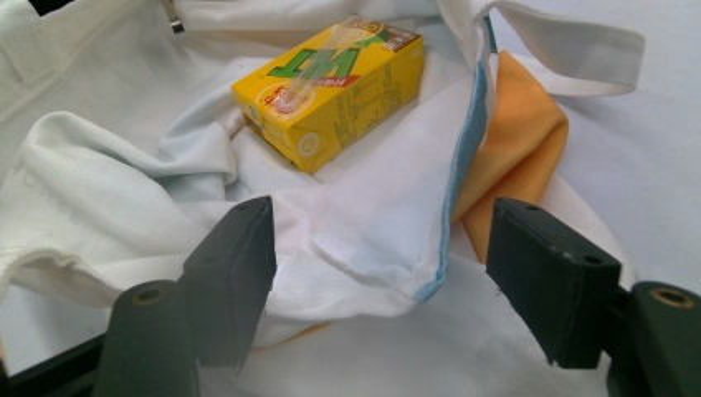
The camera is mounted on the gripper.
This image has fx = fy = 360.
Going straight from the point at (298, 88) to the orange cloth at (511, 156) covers 5 inches.
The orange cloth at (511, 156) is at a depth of 7 inches.
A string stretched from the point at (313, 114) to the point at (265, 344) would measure 5 inches.
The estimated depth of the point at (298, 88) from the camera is 8 inches.
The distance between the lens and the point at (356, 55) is 9 inches.
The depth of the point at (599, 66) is 6 inches.
